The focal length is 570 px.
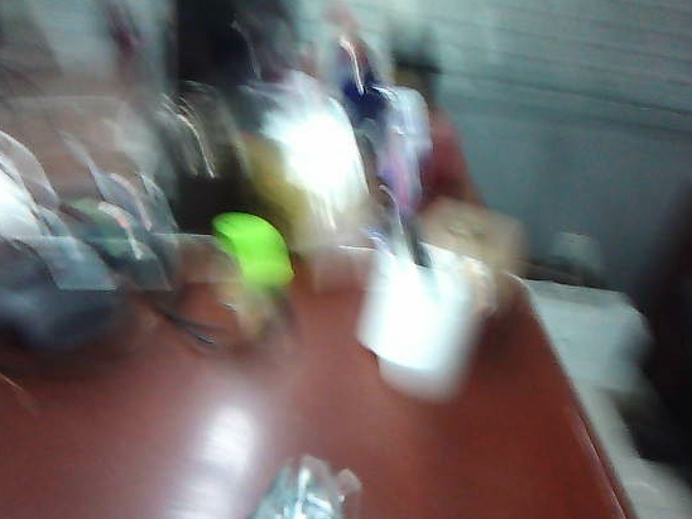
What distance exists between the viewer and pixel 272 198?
676mm

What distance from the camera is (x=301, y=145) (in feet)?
2.513

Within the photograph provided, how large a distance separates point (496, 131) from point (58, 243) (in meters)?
1.379

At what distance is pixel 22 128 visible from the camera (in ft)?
3.263

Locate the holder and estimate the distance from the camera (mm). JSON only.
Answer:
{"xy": [419, 322], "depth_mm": 487}

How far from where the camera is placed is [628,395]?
179.8 cm

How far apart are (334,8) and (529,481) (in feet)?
4.778

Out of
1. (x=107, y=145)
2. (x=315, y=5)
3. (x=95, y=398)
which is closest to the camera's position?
(x=95, y=398)

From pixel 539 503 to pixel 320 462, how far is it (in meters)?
0.163

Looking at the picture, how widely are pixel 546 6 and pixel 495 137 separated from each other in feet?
1.195

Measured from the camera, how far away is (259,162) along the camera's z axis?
2.511 ft

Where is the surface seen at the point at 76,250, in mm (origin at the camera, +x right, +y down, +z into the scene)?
(-281, -9, 602)

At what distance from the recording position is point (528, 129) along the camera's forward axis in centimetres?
169.9

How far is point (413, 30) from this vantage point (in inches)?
63.37

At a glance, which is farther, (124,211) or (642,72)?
(642,72)

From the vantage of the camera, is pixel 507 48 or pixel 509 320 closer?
pixel 509 320

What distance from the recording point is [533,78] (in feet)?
5.380

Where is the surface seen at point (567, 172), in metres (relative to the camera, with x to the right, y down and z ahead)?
(0.672, -0.264, 1.745)
